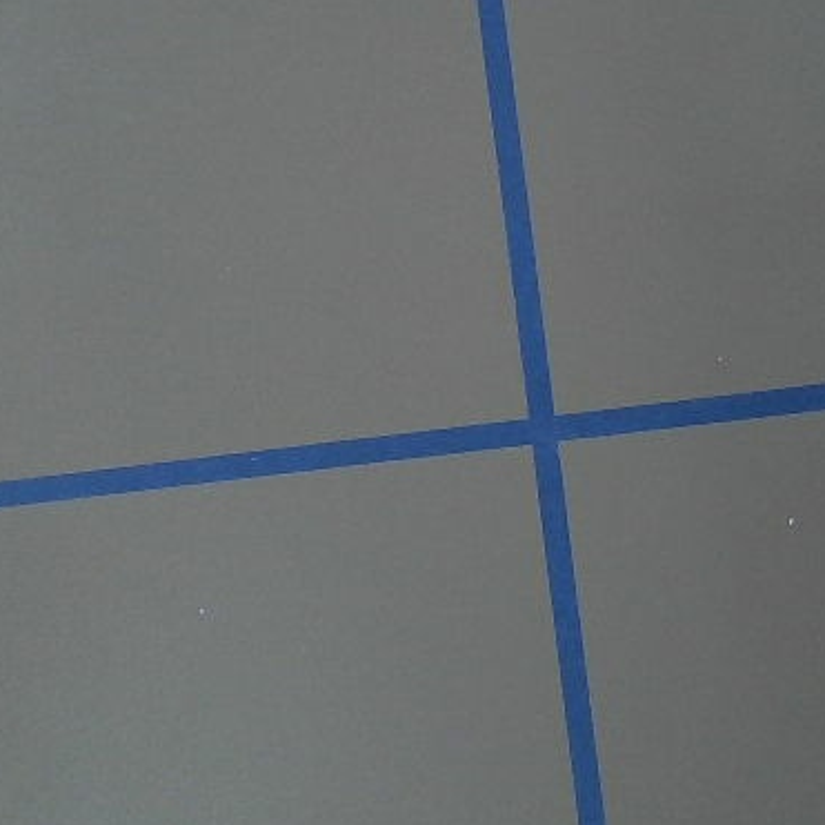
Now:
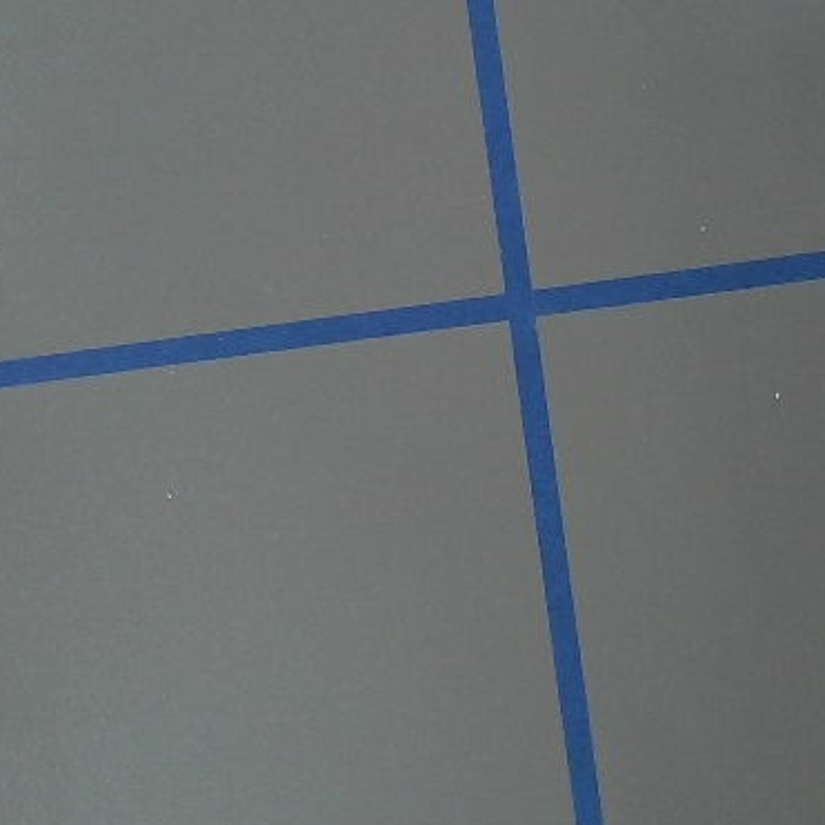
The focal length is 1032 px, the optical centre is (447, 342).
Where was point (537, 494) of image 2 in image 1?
[558, 613]
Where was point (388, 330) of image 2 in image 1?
[415, 452]
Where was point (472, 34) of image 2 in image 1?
[499, 169]
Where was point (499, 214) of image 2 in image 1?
[523, 342]
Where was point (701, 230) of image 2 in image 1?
[718, 360]
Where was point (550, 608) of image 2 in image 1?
[570, 723]
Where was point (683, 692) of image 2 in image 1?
[698, 807]
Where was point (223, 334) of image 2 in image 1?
[256, 454]
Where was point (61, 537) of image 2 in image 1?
[96, 647]
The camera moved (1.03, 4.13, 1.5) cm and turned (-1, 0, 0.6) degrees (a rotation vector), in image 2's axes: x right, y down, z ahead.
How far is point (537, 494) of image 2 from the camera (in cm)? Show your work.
In image 1: (558, 613)
Lens distortion: small
Without the rotation = (558, 613) rotated by (1, 0, -0.6) degrees = (560, 593)
Disparity in y = 593 - 494 = 99 px
Pixels from centre = 593 - 342 = 251 px
Depth = (focal length · move down - pixels from centre · move ahead) / disparity = (1032 · 4.13 - 251 · 1.5) / 99 = (4262.16 - 376.5) / 99 = 3885.66 / 99 = 39.2 cm
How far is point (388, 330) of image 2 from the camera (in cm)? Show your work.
In image 1: (415, 452)
Lens distortion: small
Without the rotation = (415, 452) rotated by (1, 0, -0.6) degrees = (416, 434)
Disparity in y = 434 - 330 = 104 px
Pixels from centre = 434 - 342 = 92 px
Depth = (focal length · move down - pixels from centre · move ahead) / disparity = (1032 · 4.13 - 92 · 1.5) / 104 = (4262.16 - 138) / 104 = 4124.16 / 104 = 39.7 cm
